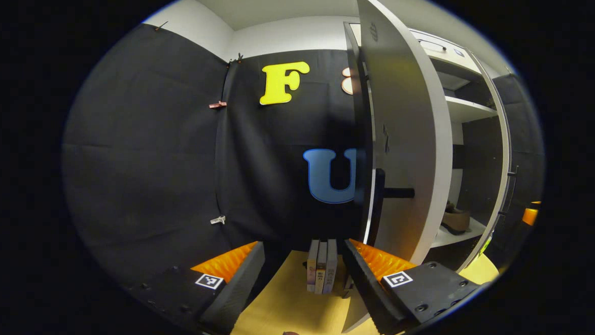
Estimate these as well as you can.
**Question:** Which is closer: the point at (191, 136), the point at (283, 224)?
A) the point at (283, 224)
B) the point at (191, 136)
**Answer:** B

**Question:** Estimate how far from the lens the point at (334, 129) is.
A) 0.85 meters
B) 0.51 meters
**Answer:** A

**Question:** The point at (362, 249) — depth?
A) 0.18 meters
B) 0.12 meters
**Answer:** B

